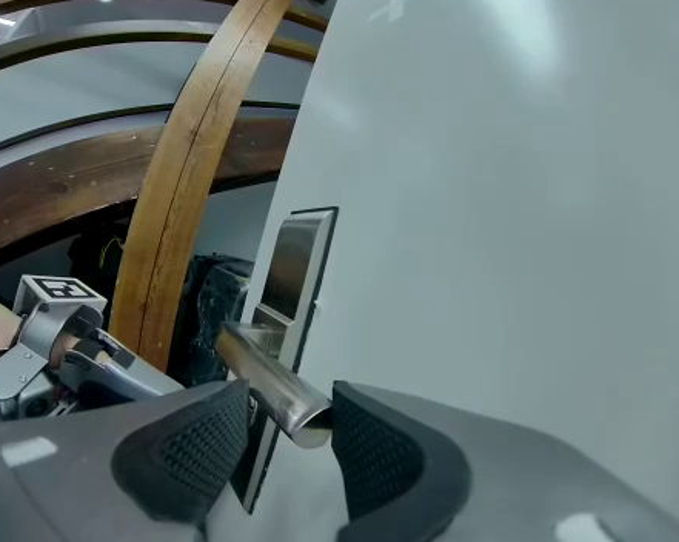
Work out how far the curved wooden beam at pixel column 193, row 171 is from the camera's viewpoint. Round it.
Approximately 0.46 meters
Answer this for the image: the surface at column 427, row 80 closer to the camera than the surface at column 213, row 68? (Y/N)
Y
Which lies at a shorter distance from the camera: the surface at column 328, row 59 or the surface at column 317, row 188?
The surface at column 317, row 188
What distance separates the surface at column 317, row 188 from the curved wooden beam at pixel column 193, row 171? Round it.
Approximately 0.42 meters
